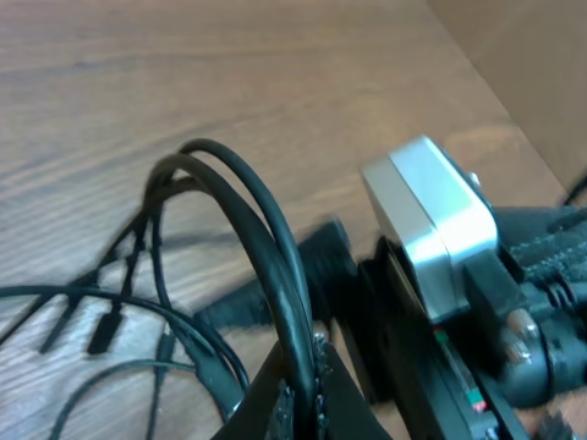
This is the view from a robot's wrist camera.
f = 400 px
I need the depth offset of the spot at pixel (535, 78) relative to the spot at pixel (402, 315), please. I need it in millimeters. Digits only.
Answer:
559
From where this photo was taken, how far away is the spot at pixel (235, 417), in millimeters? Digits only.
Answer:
61
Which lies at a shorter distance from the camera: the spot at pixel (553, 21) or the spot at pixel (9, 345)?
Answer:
spot at pixel (9, 345)
